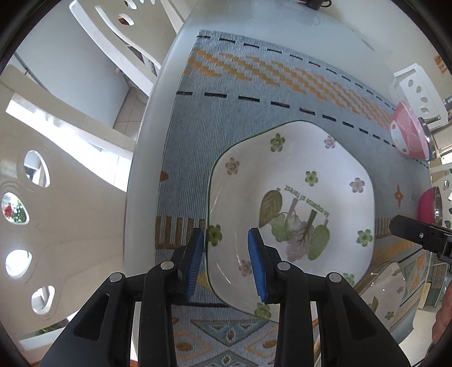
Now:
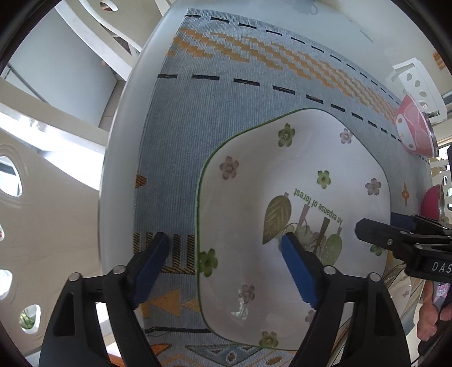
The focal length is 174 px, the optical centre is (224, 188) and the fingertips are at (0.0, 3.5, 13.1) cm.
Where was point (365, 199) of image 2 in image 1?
[350, 195]
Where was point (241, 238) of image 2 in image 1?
[241, 221]
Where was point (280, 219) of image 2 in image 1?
[273, 208]
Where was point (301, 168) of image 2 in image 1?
[291, 169]
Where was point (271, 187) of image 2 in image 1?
[265, 183]
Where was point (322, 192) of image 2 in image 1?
[309, 189]
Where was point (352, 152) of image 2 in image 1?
[336, 156]
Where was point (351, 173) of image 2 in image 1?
[335, 173]
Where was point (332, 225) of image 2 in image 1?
[319, 217]
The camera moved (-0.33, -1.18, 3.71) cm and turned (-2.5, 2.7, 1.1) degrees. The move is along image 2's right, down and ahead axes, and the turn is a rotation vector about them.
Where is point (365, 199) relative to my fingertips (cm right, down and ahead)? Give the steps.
In image 1: (350, 195)
Lens distortion: too large to triangulate
Estimated depth ~ 12.9 cm
Right of the camera ~ 13.9 cm
Down from the camera ~ 1.1 cm
Offset = (right, down, depth) - fingertips = (13.9, 1.1, 12.9) - (0.0, 3.5, 13.1) = (13.9, -2.4, -0.2) cm
If I closed now, would that point be between the fingertips? no
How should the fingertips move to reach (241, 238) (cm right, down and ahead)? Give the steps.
In image 1: (241, 221)
Lens distortion: small
Corrected for the turn = (241, 221) rotated by (2.5, -2.7, -1.1) degrees = (233, 213)
Parallax in y = 213 - 238 = -25 px
Pixels from centre = 213 - 188 = 25 px
Depth = (focal length * move down - pixels from centre * move ahead) / parallax = (174 * (-1.18) - 25 * 3.71) / (-25) = (-205.32 - 92.75) / (-25) = -298.07 / (-25) = 11.9 cm
Right of the camera = (x - centre x) * depth / focal length = (241 - 224) * 11.9 / 174 = 1.2 cm
Down from the camera = (y - centre y) * depth / focal length = (238 - 188) * 11.9 / 174 = 3.4 cm
Offset = (right, down, depth) - fingertips = (1.2, 3.4, 11.9) - (0.0, 3.5, 13.1) = (1.2, -0.1, -1.2) cm
If I closed now, would that point be between the fingertips? yes
